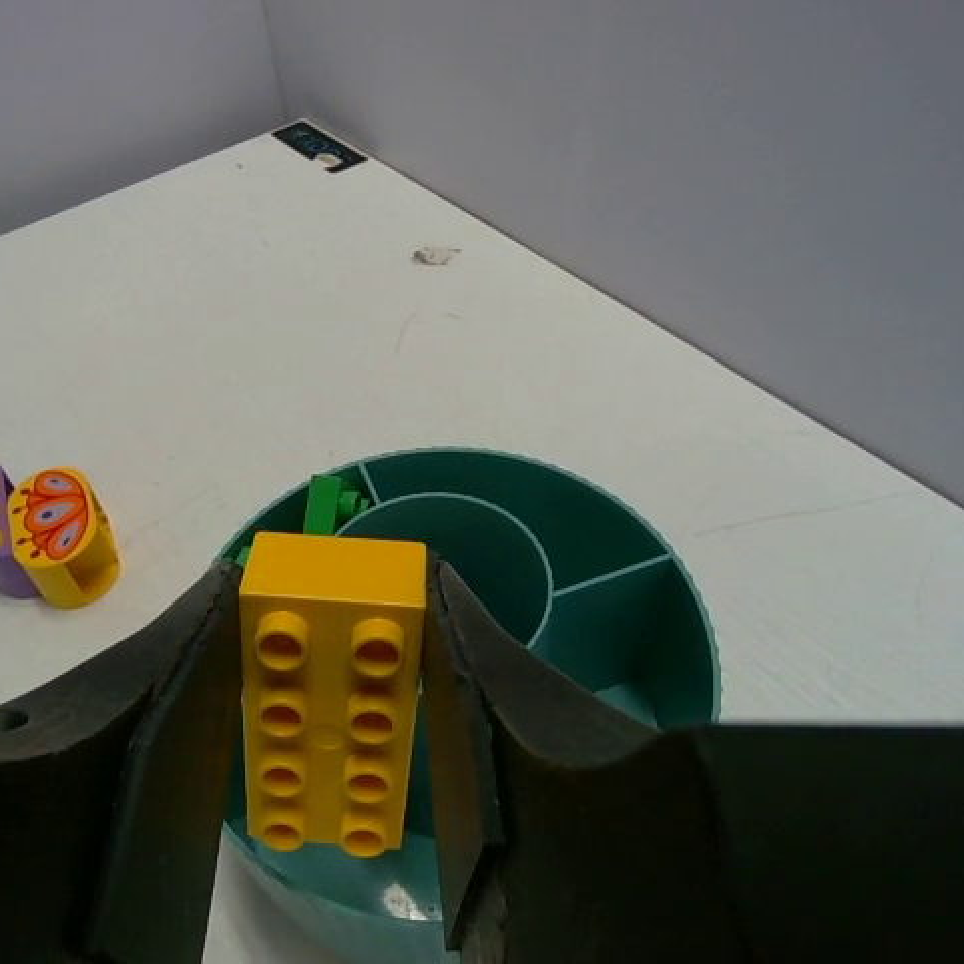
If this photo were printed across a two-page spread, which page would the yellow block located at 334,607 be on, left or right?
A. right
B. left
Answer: B
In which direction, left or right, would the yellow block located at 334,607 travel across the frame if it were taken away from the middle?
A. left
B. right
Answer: A
